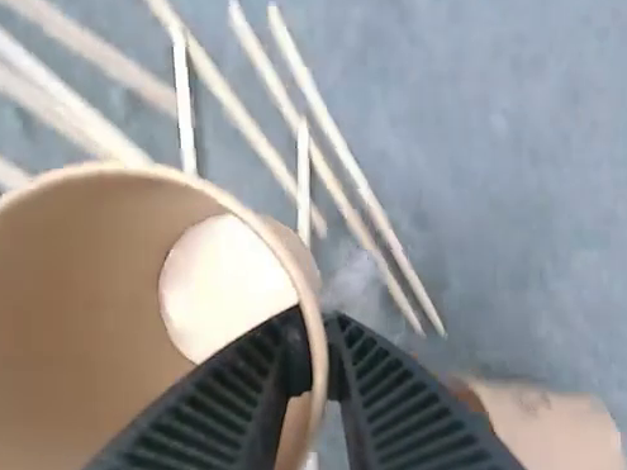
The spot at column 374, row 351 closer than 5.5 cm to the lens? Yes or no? no
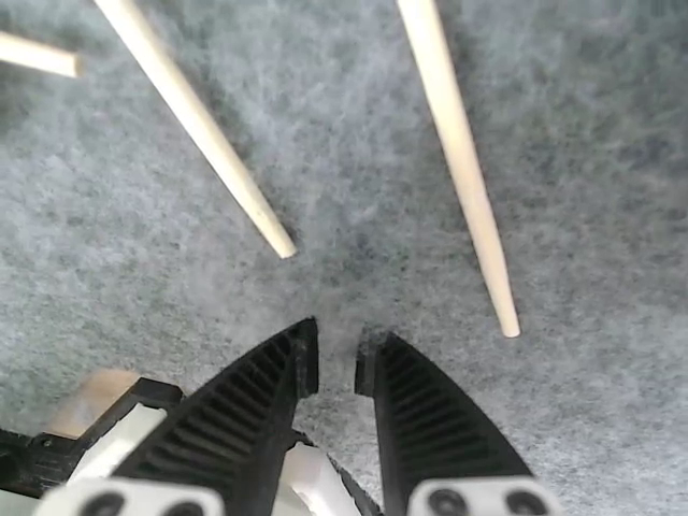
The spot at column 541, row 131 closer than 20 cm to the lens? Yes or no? yes
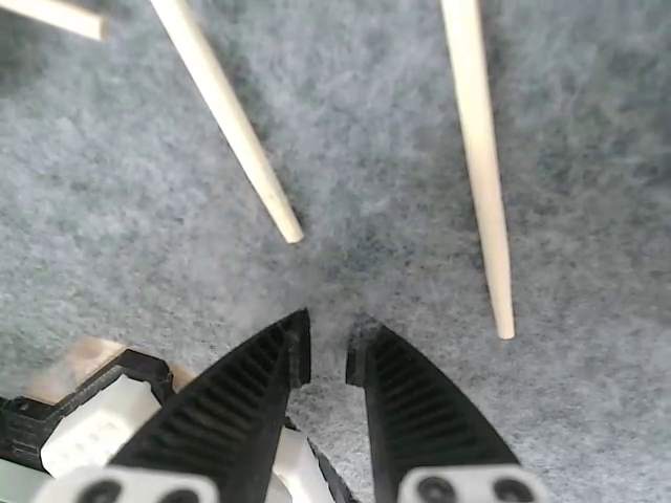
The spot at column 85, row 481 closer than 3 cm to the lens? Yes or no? no
